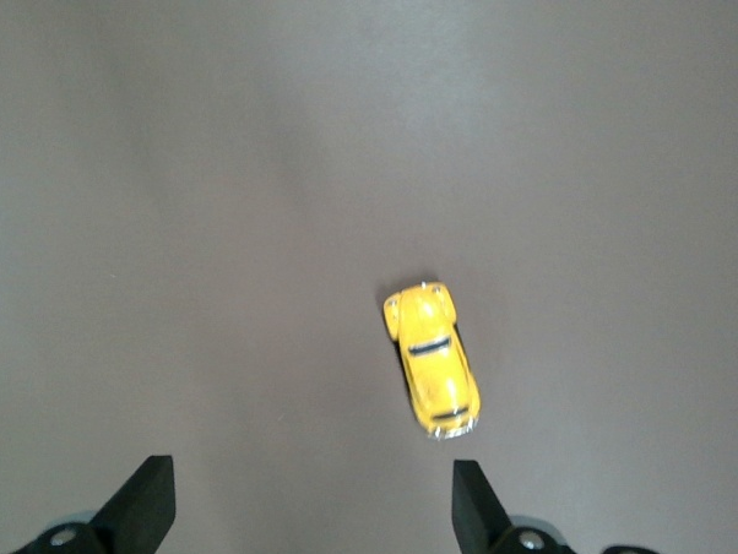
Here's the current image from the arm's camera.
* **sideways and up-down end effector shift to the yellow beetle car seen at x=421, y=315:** Right 59 millimeters, then up 30 millimeters
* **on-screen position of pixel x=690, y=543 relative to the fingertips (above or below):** Below
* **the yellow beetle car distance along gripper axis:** 151 millimeters
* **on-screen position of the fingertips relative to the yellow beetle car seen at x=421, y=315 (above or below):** Below
